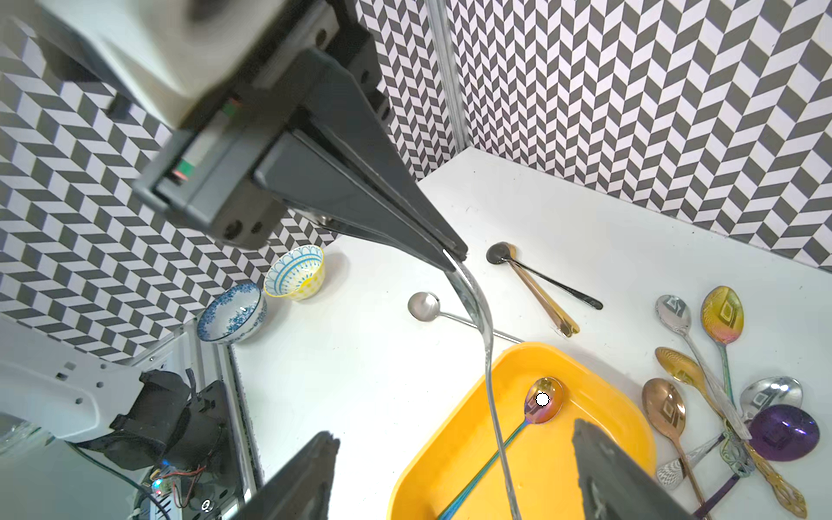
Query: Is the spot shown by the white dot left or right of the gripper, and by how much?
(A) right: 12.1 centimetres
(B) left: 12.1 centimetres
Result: A
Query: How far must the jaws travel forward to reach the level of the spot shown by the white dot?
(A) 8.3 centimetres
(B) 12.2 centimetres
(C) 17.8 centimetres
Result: C
